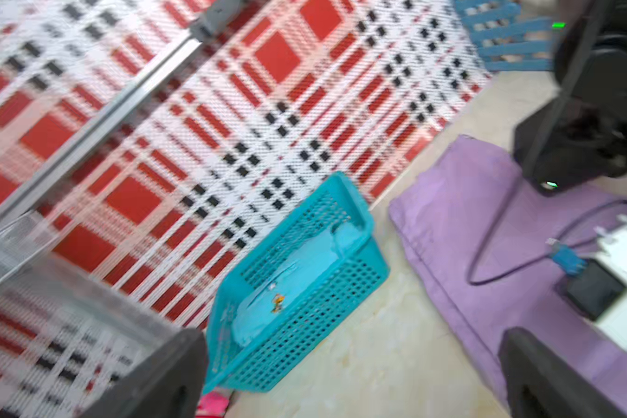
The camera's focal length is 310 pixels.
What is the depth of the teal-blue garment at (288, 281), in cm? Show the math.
Actual size ≈ 27.0 cm
Endpoints: (232, 334), (352, 222)
Size in the image = √((352 − 232)² + (334 − 222)²) = 164 px
Distance from the camera = focal length × actual size ÷ size in the image = 310 × 27.0 ÷ 164 = 51.0 cm
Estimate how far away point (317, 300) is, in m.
0.458
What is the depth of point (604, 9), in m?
0.175
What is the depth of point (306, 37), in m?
0.611
